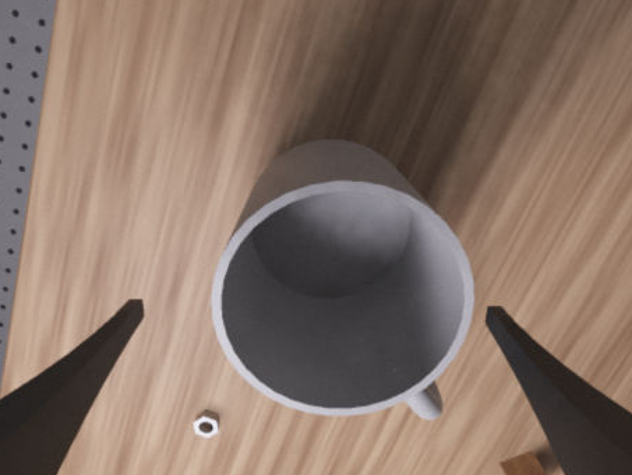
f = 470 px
From the viewpoint of this photo, the mug at 342,285 is 9.3 inches away.
From the viewpoint of this photo, the surface at 526,112 is 8.4 inches away.
From the viewpoint of this photo, the nut at 207,428 is 10.5 inches away.
From the viewpoint of this photo, the surface at 391,379 is 6.6 inches away.
From the viewpoint of this photo, the surface at 437,394 is 7.6 inches away.
From the viewpoint of this photo, the surface at 91,30 is 7.8 inches away.
